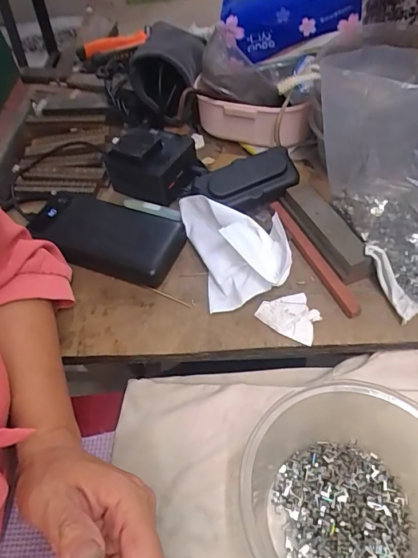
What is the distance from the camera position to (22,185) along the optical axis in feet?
1.63

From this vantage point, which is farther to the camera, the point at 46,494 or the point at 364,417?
the point at 364,417

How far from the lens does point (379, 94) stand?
33.1cm

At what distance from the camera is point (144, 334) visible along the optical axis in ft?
1.23

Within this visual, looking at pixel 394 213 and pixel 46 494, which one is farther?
pixel 394 213

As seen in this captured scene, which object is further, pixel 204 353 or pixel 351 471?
pixel 204 353

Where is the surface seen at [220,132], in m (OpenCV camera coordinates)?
(0.014, -0.179, 0.516)

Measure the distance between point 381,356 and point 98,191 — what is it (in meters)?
0.35

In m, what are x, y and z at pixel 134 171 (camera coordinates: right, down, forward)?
(-0.078, -0.112, 0.440)

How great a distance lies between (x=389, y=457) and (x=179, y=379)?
7.08 inches

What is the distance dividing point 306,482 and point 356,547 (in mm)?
51

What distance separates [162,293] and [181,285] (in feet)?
0.07

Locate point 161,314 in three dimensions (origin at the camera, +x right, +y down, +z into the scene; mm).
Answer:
(-43, 33, 384)

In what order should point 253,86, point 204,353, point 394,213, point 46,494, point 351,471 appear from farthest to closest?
point 253,86
point 394,213
point 204,353
point 351,471
point 46,494

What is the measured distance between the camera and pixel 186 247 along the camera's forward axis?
430mm

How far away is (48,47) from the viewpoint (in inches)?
74.05

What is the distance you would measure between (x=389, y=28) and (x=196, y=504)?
479 millimetres

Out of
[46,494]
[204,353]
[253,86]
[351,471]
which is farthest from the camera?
[253,86]

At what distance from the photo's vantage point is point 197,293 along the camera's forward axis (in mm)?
400

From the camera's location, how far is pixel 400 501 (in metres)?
0.30

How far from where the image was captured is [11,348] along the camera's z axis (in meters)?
0.31

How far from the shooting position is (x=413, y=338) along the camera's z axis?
0.35m

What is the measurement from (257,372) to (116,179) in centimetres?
25.7
